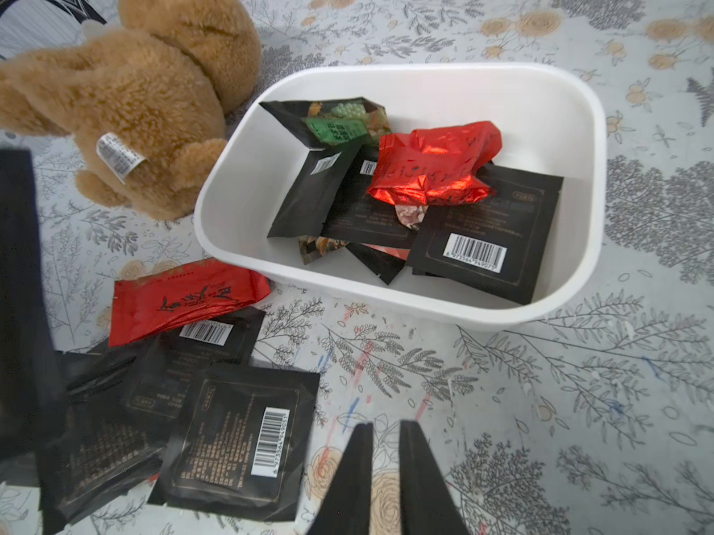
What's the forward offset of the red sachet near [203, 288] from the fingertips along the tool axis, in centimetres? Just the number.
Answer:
13.3
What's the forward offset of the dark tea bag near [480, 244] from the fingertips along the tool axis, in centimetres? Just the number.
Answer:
11.4
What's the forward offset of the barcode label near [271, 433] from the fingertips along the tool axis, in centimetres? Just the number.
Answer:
6.1
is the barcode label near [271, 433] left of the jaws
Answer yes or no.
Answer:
yes
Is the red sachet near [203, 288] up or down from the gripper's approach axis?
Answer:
down
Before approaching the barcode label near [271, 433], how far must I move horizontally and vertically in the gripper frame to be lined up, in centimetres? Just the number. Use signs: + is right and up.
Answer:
(-7.2, -8.1)
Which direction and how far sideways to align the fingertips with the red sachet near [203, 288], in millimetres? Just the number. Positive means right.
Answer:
-140
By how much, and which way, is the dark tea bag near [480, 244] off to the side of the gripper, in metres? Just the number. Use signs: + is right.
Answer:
+0.058
